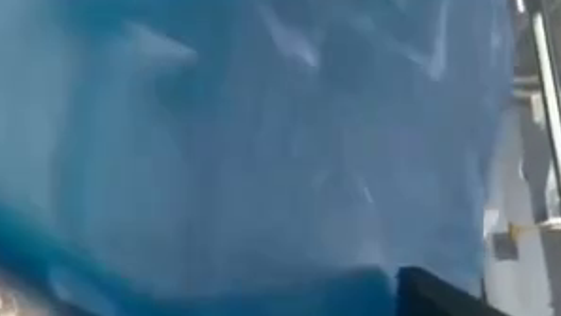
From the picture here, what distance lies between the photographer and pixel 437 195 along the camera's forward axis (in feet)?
0.420

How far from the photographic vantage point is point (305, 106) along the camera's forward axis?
0.336ft

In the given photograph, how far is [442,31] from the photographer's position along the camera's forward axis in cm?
13.3

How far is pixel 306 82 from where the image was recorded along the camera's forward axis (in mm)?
104

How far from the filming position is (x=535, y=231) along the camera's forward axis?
3.618 metres

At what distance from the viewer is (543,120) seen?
370.1 centimetres

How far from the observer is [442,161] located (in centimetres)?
13.1

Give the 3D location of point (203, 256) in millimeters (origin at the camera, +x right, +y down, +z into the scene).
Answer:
(-11, 14, 84)

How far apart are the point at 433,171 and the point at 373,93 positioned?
0.078 ft

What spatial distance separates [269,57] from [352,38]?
2.3 cm

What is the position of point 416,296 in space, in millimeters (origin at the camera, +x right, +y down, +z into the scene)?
(21, 21, 95)

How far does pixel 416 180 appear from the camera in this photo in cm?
12.3

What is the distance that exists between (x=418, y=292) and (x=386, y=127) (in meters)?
0.035
